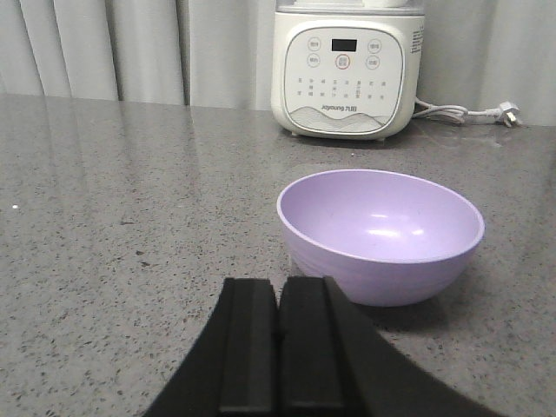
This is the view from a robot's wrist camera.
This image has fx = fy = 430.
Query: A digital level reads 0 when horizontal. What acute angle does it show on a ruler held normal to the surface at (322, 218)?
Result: approximately 32°
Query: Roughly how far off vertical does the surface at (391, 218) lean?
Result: approximately 39°
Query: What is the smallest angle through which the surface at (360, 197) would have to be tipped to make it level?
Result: approximately 56°
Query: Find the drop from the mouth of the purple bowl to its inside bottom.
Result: approximately 0.047 metres
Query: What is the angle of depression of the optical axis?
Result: approximately 27°
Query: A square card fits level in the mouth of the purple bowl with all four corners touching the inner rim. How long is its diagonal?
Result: approximately 0.126 metres
